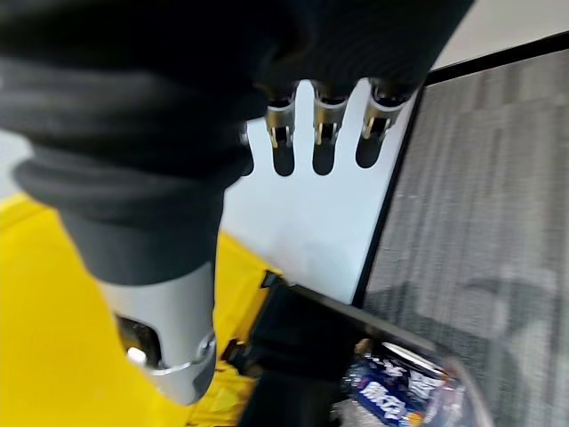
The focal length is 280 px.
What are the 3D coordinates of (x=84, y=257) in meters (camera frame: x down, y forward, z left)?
(0.007, 0.063, 0.042)

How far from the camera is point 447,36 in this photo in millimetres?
65

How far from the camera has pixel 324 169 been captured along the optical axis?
189mm

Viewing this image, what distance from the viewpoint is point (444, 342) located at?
528 millimetres

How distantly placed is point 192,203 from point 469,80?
38.47 inches

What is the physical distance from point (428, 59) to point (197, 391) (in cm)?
11.4

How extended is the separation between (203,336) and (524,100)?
35.12 inches

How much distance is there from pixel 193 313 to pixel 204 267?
0.014 m

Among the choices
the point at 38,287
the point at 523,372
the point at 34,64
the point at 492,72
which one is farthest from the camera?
the point at 492,72

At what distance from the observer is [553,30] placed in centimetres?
66.6

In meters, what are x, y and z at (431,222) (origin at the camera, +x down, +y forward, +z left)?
(-0.010, 0.650, -0.370)

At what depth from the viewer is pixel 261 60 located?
5.6 centimetres

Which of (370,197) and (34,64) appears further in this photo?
(370,197)

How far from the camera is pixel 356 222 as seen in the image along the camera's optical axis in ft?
2.390

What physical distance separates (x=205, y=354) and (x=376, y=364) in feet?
1.525

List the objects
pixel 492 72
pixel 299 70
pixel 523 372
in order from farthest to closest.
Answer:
pixel 492 72
pixel 523 372
pixel 299 70

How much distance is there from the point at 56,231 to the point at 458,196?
0.736 meters

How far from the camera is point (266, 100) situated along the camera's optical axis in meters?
0.069

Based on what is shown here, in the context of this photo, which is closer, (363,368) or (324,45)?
(324,45)

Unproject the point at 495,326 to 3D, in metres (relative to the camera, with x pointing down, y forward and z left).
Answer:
(0.178, 0.500, -0.400)

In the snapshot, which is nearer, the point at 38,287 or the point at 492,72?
the point at 38,287

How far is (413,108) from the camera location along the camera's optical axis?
0.831 meters

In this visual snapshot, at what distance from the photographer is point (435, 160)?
718 millimetres
